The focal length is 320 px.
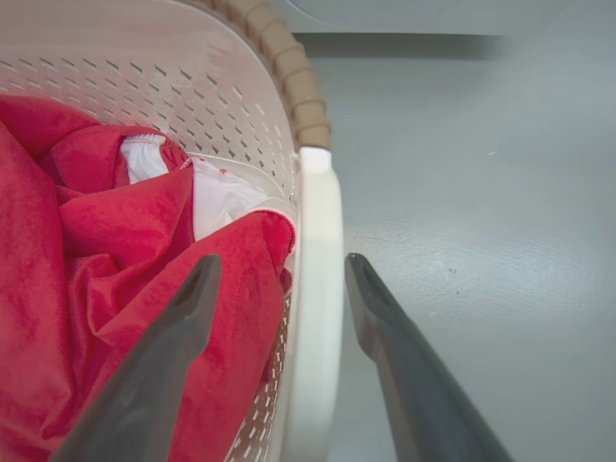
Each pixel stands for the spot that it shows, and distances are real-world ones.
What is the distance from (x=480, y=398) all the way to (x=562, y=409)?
0.051 meters

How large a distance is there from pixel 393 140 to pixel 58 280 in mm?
209

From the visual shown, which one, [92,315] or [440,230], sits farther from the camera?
[440,230]

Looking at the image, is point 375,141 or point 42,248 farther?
point 375,141

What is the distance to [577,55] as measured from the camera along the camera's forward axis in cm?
21.4

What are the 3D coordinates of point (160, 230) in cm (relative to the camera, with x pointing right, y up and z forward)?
(-7.2, 0.0, 15.2)

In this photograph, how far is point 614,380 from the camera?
0.641ft

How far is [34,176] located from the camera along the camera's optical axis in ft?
0.461

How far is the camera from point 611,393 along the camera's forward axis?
0.195 meters

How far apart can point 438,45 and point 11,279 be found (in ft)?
0.915

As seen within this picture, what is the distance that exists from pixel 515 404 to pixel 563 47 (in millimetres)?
235

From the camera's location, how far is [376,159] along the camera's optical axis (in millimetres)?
226

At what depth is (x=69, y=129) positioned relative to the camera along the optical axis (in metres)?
0.181

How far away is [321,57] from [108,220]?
0.592 ft

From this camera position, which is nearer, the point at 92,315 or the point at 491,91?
the point at 92,315

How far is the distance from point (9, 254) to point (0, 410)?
7.0 cm

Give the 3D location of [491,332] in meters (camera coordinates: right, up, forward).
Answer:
(0.120, -0.066, 0.207)

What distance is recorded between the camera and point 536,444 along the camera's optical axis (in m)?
0.198

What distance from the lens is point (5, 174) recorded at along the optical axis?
0.443ft

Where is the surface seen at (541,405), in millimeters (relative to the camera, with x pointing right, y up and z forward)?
(152, -113, 200)

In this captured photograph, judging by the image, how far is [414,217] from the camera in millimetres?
220
